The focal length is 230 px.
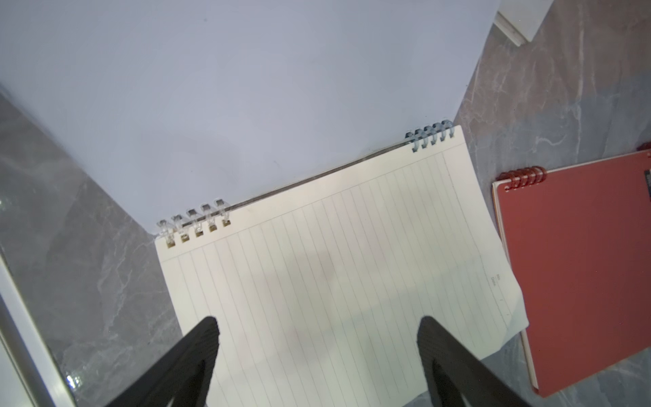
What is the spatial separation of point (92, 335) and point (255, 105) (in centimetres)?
17.7

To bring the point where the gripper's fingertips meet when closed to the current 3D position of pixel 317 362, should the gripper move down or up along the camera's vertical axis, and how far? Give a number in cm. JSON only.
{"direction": "down", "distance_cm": 6.5}

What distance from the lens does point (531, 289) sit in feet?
0.708

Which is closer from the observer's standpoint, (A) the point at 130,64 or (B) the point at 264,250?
(A) the point at 130,64

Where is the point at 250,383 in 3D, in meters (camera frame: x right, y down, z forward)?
(-0.050, 0.124, 0.165)

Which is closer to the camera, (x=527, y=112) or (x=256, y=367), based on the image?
(x=256, y=367)

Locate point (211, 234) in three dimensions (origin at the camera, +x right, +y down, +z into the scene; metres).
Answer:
(-0.079, 0.024, 0.167)

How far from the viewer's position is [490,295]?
0.207 m

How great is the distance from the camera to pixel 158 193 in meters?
0.138

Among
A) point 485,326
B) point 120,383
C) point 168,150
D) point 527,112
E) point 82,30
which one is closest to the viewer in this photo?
point 82,30

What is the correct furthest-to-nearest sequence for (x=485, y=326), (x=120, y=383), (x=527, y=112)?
(x=527, y=112) > (x=485, y=326) > (x=120, y=383)

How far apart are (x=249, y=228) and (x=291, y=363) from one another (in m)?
0.100

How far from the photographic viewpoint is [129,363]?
15.3cm

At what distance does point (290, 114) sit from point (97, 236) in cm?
15.3

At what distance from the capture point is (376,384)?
18.2cm

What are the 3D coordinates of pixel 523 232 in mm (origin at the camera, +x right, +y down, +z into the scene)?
(196, 29, 219)

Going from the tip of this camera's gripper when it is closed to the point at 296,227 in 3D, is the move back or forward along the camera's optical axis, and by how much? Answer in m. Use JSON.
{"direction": "forward", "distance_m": 0.083}

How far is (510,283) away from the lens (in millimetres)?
212

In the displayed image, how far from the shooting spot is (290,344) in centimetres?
17.2

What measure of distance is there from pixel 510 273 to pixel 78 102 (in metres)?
0.313

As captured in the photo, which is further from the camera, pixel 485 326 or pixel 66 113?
pixel 485 326

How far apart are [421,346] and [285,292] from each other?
106 mm

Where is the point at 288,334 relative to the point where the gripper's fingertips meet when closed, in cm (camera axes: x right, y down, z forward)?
(-2.4, 4.4, 7.7)

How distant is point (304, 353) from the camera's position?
0.173 meters

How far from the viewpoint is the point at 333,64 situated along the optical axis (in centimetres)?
11.6

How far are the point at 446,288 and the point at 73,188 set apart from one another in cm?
29.2

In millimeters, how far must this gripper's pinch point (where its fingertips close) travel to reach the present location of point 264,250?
90
